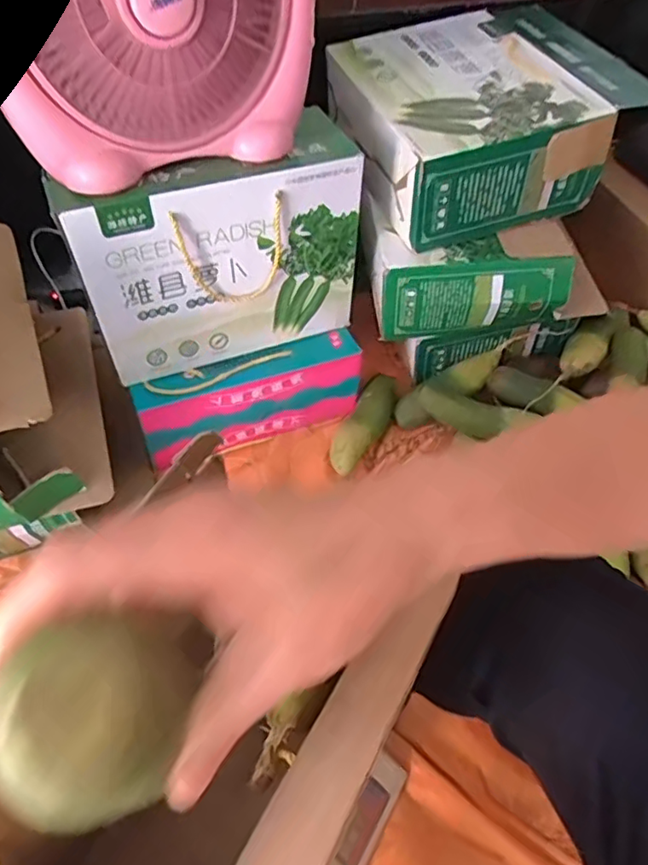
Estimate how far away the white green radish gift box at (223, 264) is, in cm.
74.9
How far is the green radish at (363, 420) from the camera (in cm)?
89.5
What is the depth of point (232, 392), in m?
0.82
